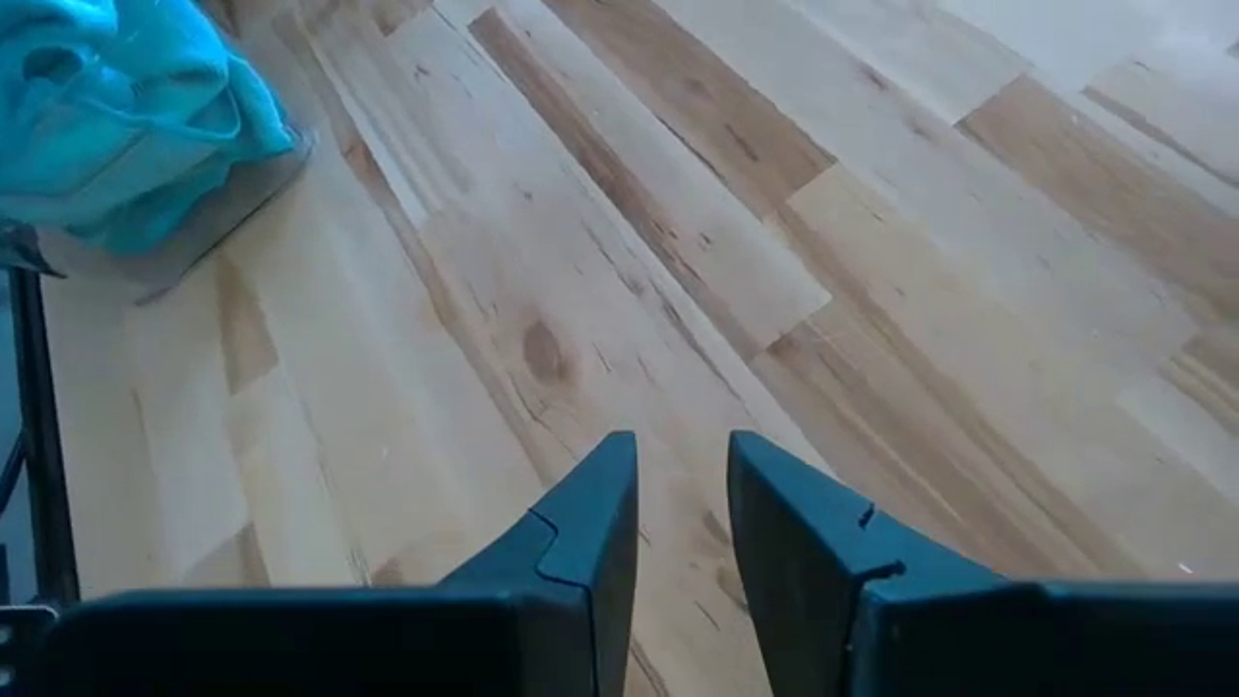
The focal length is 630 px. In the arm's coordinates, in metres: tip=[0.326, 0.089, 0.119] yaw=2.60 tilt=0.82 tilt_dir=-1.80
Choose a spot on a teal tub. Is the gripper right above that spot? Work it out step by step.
Teal tub: at (134, 117)
Spot straight below the gripper: (774, 540)
Error right in the picture ≈ -0.268 m
Error up in the picture ≈ 0.188 m
Picture right, in the arm's axes = (cos(yaw), sin(yaw)) = (cos(2.60), sin(2.60)) = (-0.857, 0.516)
Picture up, in the arm's axes = (-sin(yaw), cos(yaw)) = (-0.516, -0.857)
Move = error right × picture right + error up × picture up = -0.268 × (-0.857, 0.516) + 0.188 × (-0.516, -0.857) = (0.133, -0.299) m
Goal = tip + move = (0.326, 0.089) + (0.133, -0.299) = (0.459, -0.210) m
Length of the move = √(0.133² + (-0.299)²) = 0.327 m
Lined up (within 0.02 m)? 0.327 ≥ 0.02, so no
